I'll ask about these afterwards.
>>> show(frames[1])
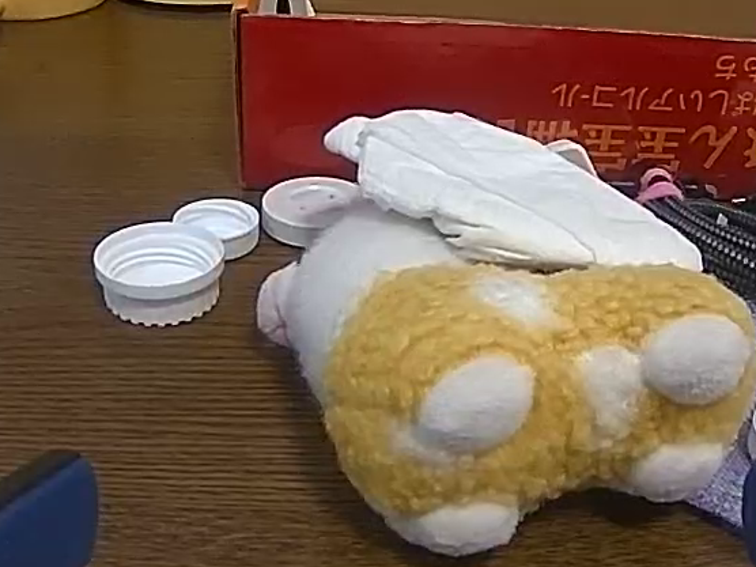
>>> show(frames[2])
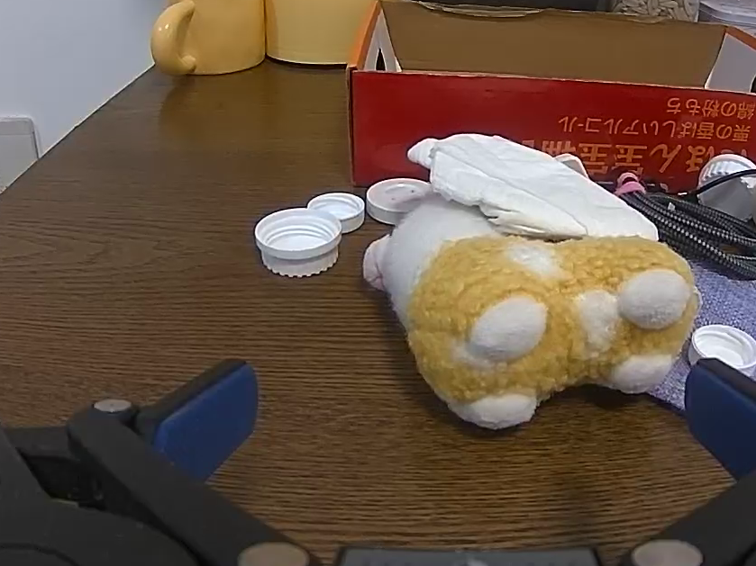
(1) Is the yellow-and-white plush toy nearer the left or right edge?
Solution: right
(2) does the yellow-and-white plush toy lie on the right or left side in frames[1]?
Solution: right
